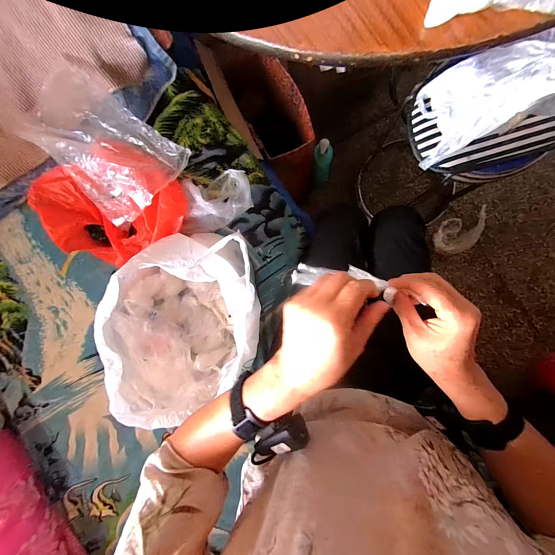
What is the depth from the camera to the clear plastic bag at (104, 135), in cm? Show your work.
Edge pixels: (44, 83), (173, 181)
True size across the view: about 32.0 cm
Size in the image = sqrt((173 - 44)^2 + (181 - 83)^2) = 162 px
Focal length: about 240 px
Depth = focal length * true size / size in the image = 240 * 32.0 / 162 = 47.4 cm
